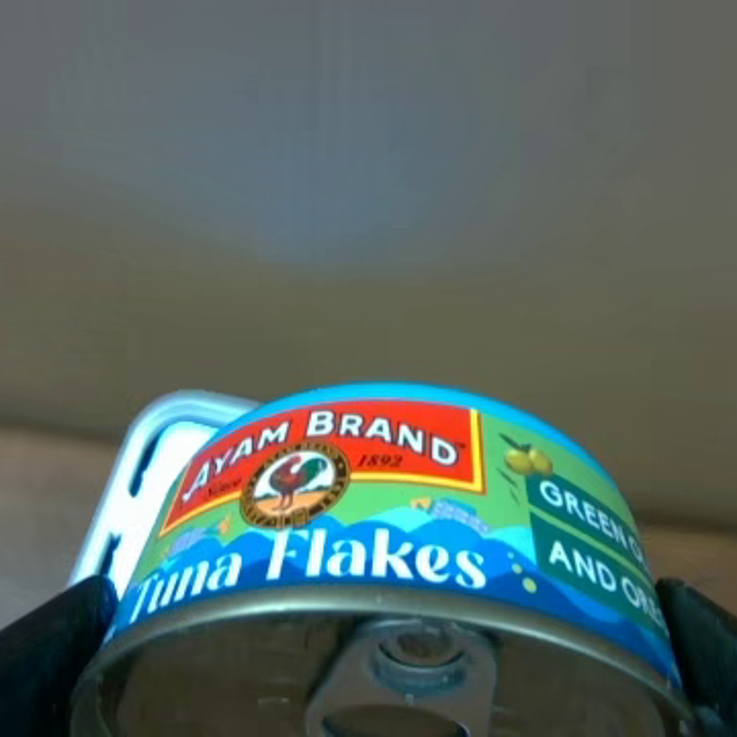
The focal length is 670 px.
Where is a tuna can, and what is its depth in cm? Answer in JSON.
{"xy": [392, 586], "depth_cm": 6.7}
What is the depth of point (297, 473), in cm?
8.1
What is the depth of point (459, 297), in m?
0.257
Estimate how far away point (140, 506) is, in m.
0.240
